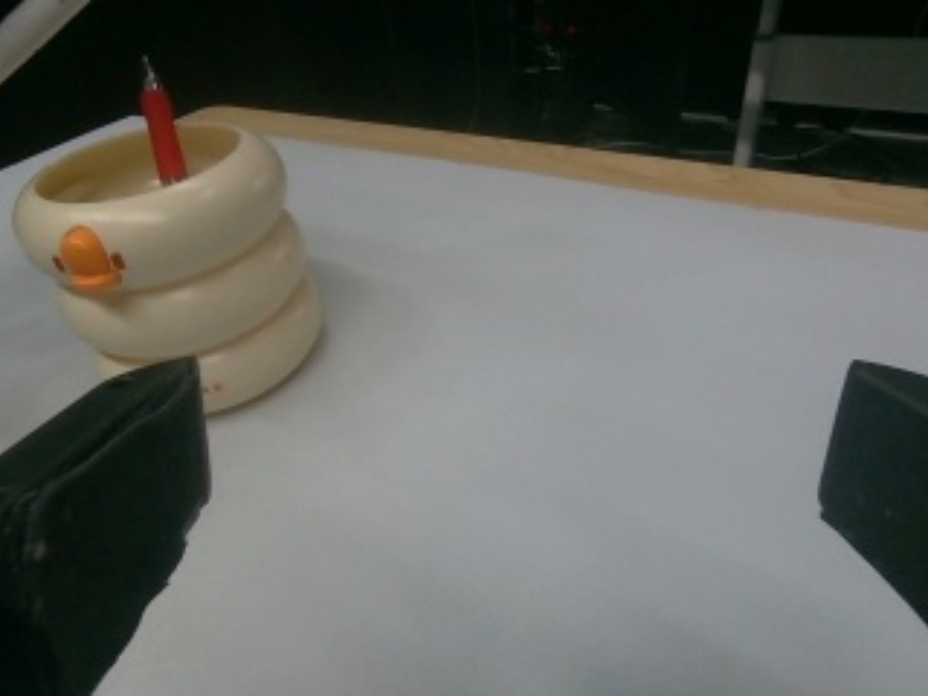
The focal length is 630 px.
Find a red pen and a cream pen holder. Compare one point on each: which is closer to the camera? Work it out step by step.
Red pen: pixel (158, 105), depth ≈ 26.3 cm
Cream pen holder: pixel (175, 259), depth ≈ 22.1 cm
Compare the depths: 22.1 < 26.3
Closer: cream pen holder
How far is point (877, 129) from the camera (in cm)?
173.3
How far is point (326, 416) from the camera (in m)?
0.265
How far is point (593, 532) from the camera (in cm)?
20.8
